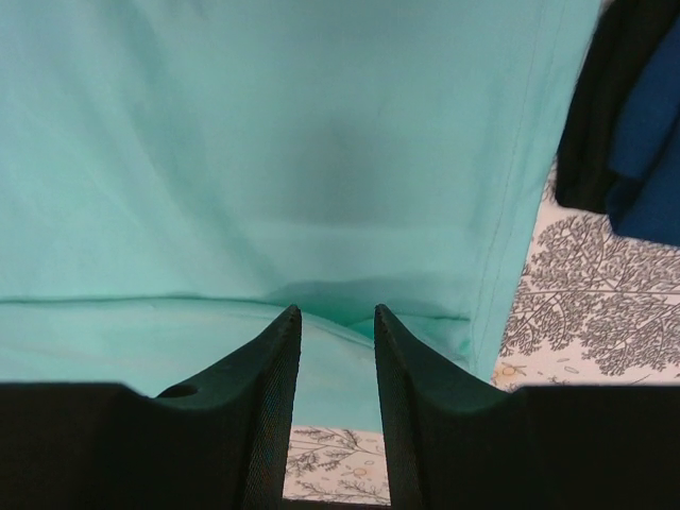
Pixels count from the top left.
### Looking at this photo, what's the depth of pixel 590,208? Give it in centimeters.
16.1 centimeters

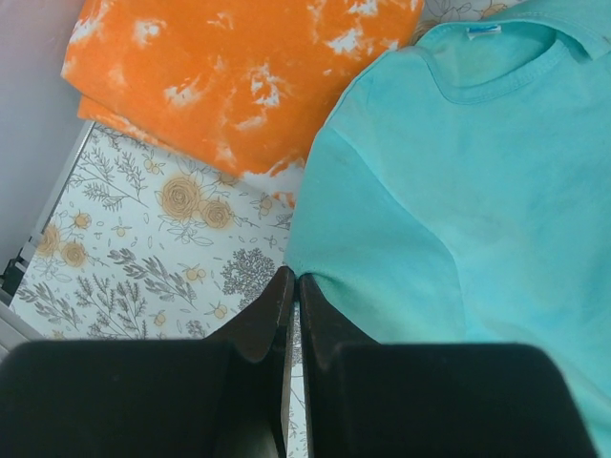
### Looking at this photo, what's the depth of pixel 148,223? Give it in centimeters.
38.1 centimeters

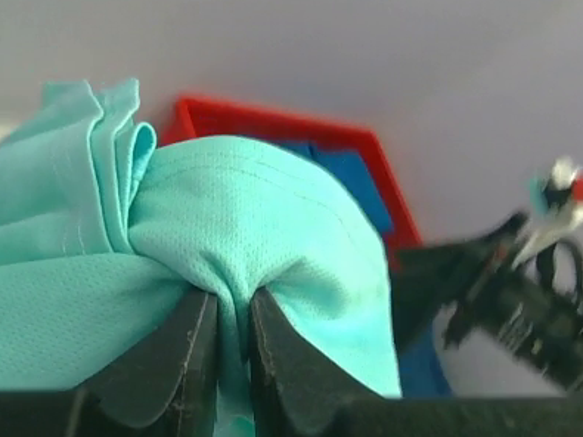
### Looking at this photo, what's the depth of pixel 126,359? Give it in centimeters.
8.8 centimeters

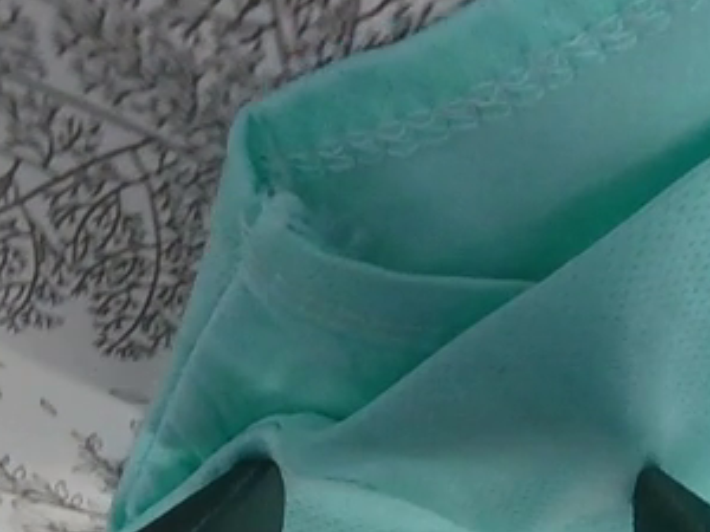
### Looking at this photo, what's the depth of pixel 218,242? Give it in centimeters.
11.9 centimeters

